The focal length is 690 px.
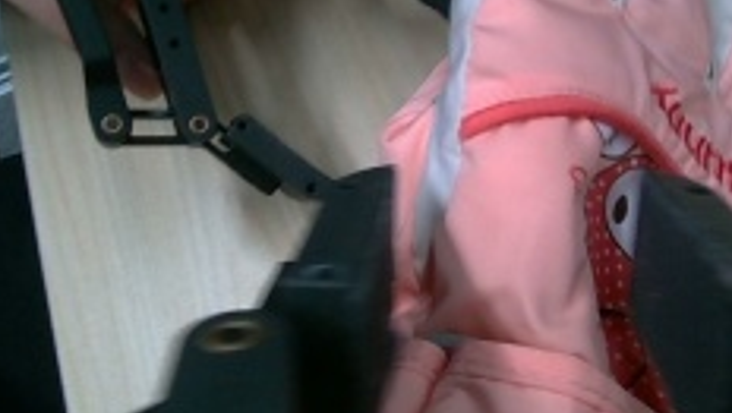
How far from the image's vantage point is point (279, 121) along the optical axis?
0.818 feet

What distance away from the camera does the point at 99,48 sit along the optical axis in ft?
0.62

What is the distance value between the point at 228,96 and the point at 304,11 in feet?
0.15

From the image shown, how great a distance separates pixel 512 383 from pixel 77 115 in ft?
0.80

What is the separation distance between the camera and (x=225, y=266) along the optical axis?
23.0 centimetres

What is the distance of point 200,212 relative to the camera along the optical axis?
242mm

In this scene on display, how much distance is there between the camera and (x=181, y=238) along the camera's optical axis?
0.788ft

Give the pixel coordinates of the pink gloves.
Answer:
[597, 108]

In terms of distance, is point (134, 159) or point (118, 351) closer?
point (118, 351)

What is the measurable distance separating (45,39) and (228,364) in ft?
0.92

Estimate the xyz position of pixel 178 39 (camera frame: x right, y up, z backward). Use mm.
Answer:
(-51, 47, -195)

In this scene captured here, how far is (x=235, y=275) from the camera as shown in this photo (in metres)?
0.23

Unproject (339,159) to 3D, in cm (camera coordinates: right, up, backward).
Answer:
(-0.8, 1.6, -23.5)

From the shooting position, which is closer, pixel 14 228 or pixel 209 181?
pixel 209 181

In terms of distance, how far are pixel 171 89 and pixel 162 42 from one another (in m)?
0.01

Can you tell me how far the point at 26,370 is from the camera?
30.6 cm

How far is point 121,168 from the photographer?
0.857 feet

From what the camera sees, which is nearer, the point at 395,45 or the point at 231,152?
the point at 231,152
